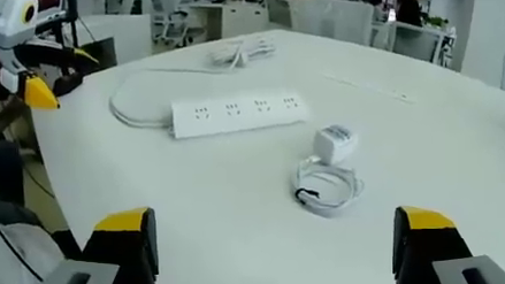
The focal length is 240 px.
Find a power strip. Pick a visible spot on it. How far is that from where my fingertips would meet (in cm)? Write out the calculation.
Where the fingertips would meet: pixel (294, 206), depth ≈ 12.8 cm
Power strip: pixel (255, 109), depth ≈ 36.0 cm
Forward = object depth - fingertip depth = 36.0 - 12.8 = 23.2 cm
Right of the fingertips ≈ -3.9 cm
Down from the fingertips ≈ -5.2 cm
Straight-line distance = √(forward² + right² + down²) = √(23.2² + (-3.9)² + (-5.2)²) = 24.1 cm
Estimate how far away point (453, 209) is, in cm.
21.2
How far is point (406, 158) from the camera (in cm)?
30.6
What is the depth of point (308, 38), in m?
1.06
